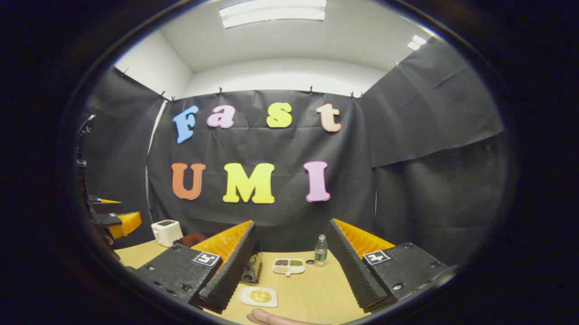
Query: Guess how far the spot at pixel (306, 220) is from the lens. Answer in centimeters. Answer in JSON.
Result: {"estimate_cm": 89.1}
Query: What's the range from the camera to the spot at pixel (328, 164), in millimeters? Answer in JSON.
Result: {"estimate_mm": 982}
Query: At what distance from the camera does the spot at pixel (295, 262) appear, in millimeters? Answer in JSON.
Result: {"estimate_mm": 597}
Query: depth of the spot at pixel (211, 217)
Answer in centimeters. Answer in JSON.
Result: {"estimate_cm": 85.1}
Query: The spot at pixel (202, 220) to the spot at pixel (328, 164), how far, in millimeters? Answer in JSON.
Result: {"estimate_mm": 1037}
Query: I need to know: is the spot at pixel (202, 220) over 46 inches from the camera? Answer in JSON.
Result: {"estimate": false}
